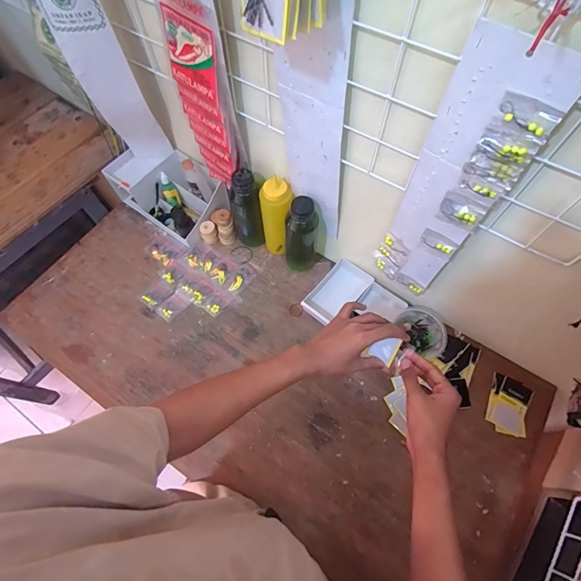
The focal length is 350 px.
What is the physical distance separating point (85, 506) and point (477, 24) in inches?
18.59

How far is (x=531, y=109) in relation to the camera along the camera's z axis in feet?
0.98

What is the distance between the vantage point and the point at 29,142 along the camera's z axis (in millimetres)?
795

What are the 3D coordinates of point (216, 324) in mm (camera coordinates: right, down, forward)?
(-150, 69, 701)

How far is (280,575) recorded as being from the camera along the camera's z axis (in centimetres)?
32.6

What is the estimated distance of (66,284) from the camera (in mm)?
753

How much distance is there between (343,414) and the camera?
2.041 feet

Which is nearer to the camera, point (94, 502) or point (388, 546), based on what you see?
point (94, 502)

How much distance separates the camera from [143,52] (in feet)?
1.88

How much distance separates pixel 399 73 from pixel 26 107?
0.91m

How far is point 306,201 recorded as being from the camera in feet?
1.93

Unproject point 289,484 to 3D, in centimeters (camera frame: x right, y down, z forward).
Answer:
(-0.2, 32.6, 58.4)

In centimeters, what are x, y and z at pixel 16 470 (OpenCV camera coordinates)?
(-17.0, 11.2, 21.5)

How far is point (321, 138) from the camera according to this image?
477 mm

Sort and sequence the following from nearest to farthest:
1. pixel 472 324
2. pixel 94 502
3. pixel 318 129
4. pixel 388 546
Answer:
pixel 94 502 < pixel 318 129 < pixel 388 546 < pixel 472 324

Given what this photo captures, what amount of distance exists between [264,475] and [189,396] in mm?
267

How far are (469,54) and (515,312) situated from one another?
41.5 cm

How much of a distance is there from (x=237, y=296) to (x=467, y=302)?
0.44 m

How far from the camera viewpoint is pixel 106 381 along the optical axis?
0.66 metres

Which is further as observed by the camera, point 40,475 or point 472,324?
point 472,324

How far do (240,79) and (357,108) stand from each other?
0.18 meters

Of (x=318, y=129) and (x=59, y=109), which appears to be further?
(x=59, y=109)

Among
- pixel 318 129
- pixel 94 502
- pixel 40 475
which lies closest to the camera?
pixel 40 475
